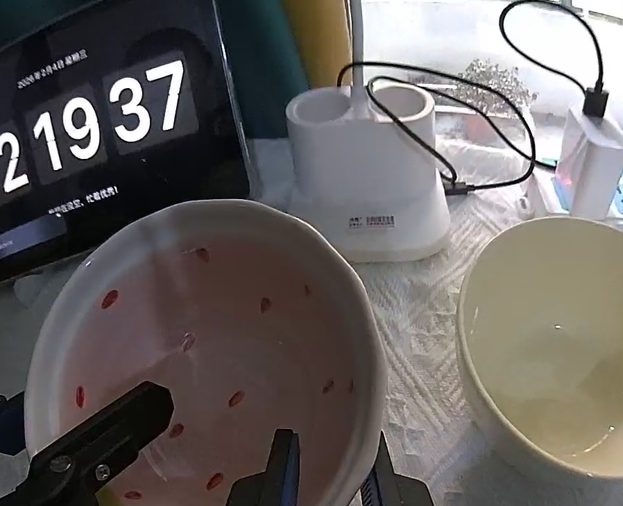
**Question:** Estimate the depth separation of the point at x=506, y=181 relative to the point at x=479, y=505. Measure in cm.
**Answer:** 12.7 cm

**Question:** How far is the clock located at x=82, y=132 to the cream bowl located at x=582, y=348? Measure in cm.
**Answer:** 33.4 cm

**Question:** Work out how far the cream bowl located at x=582, y=348 is from the camera's viewpoint. Measure in cm.
**Answer:** 18.3 cm

**Question:** Estimate the camera's range to the clock located at x=82, y=132. Measure in cm.
**Answer:** 26.0 cm

**Question:** What is the true 3D distance from the point at x=479, y=505 to the point at x=575, y=53? Measure in cm.
**Answer:** 183.9 cm

**Question:** Give me the range from the camera to the point at x=502, y=297. Measure in cm.
**Answer:** 17.7 cm

